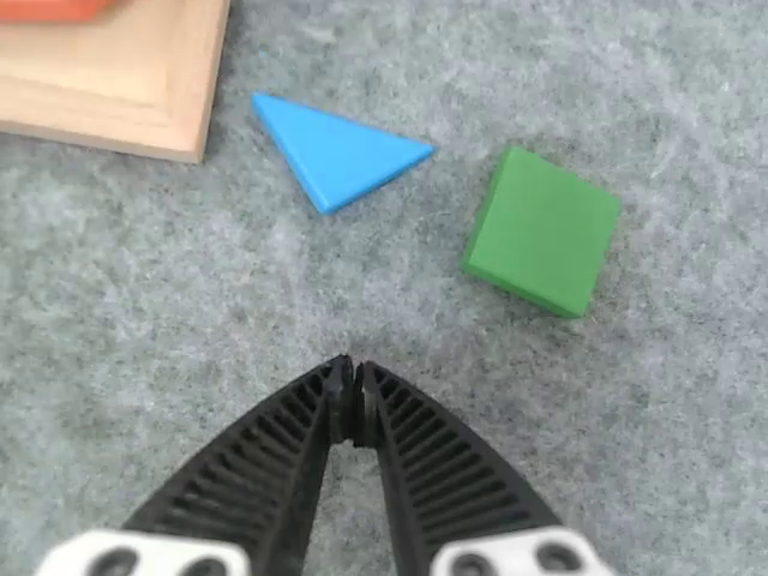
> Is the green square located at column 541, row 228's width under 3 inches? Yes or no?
yes
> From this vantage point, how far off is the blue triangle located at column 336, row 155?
roughly 13.6 centimetres
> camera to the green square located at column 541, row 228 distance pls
roughly 14.3 centimetres
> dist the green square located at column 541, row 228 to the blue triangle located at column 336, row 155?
roughly 5.7 centimetres
